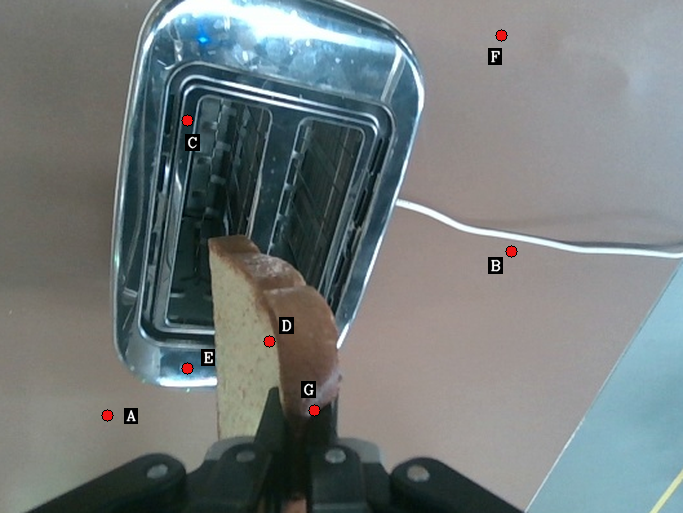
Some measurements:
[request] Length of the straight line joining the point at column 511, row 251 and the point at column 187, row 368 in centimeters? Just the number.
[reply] 40.2
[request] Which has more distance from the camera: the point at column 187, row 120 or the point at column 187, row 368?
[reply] point at column 187, row 368
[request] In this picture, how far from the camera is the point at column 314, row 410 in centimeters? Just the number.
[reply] 14.0
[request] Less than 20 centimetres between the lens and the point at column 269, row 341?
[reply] yes
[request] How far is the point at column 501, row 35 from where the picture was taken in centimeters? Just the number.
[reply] 44.9
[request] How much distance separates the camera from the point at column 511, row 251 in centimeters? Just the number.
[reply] 58.1
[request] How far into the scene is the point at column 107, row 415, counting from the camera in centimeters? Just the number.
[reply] 55.2
